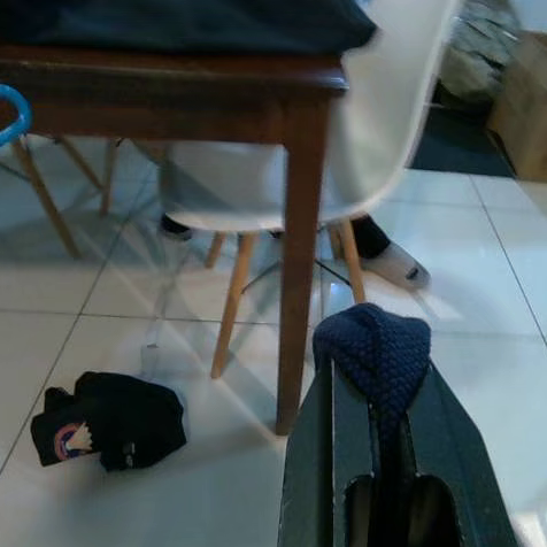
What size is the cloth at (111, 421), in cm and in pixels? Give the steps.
Real size ≈ 27.0 cm
Endpoints: (35, 418), (182, 425)
Size in the image = √((182 − 35)² + (425 − 418)²) = 147 px
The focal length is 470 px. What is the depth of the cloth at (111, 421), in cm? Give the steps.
Depth = focal length × real size / size in the image = 470 × 27.0 / 147 = 86.3 cm
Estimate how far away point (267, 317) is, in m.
1.103
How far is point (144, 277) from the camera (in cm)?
116.4
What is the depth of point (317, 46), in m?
0.494
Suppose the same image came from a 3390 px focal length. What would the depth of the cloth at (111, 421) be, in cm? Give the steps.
Depth = focal length × real size / size in the image = 3390 × 27.0 / 147 = 622.7 cm
